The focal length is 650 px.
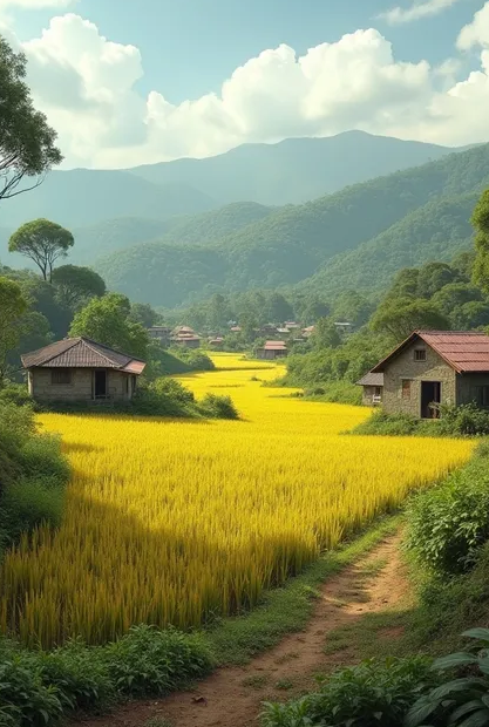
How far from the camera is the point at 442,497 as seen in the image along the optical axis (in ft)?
34.8

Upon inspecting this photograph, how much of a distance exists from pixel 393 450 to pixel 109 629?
16937 mm

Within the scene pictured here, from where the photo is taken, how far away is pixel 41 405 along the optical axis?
1456 inches

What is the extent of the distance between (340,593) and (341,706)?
5661mm

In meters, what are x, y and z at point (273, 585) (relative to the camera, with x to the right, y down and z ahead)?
(0.46, 3.48, 10.22)

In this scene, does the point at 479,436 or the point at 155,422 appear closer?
the point at 479,436

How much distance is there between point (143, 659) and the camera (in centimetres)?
668

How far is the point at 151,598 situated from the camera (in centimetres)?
834

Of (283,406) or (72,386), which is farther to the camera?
(283,406)

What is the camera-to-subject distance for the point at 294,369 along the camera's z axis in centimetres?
7130

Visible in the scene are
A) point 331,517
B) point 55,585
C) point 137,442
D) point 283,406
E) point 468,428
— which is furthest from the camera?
point 283,406

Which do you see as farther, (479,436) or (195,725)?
(479,436)

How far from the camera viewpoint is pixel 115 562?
997 cm

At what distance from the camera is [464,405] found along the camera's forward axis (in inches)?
1199

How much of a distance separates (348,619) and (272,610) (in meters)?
1.05

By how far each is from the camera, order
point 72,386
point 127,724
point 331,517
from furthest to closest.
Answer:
1. point 72,386
2. point 331,517
3. point 127,724

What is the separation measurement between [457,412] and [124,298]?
36606 mm

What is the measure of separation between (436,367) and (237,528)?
71.8 feet

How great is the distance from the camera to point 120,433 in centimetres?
2735

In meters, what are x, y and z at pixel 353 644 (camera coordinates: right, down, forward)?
(1.31, 3.38, 7.86)

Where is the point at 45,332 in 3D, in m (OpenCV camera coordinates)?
(-19.50, -3.02, 63.58)

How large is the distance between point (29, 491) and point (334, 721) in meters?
9.71

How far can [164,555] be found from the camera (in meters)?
10.1
